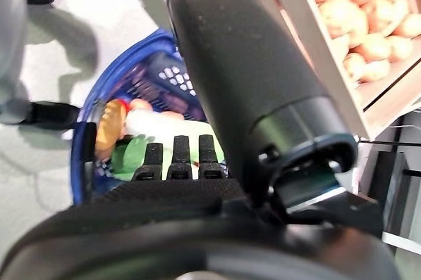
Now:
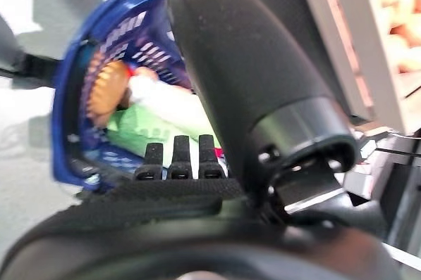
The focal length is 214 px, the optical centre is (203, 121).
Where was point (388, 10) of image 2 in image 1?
[344, 37]
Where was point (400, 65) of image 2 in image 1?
[362, 78]
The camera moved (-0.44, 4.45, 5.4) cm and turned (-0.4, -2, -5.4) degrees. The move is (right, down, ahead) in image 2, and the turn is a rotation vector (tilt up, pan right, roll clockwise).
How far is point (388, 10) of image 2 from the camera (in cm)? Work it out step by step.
Match in image 1: (344, 37)
Lens distortion: small
Corrected for the turn = (344, 37) rotated by (0.4, 2, 5.4) degrees = (363, 48)
Shift in y = 48 - 10 = 38 px
Pixels from centre = 48 - 121 = -73 px
Depth = (focal length * move down - pixels from centre * move ahead) / shift = (214 * 4.45 - (-73) * 5.4) / 38 = (952.3 - (-394.2)) / 38 = 1346.5 / 38 = 35.4 cm
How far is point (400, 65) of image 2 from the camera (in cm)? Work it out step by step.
Match in image 1: (362, 78)
Lens distortion: small
Corrected for the turn = (362, 78) rotated by (0.4, 2, 5.4) degrees = (378, 91)
Shift in y = 91 - 65 = 26 px
Pixels from centre = 91 - 121 = -30 px
Depth = (focal length * move down - pixels from centre * move ahead) / shift = (214 * 4.45 - (-30) * 5.4) / 26 = (952.3 - (-162)) / 26 = 1114.3 / 26 = 42.9 cm
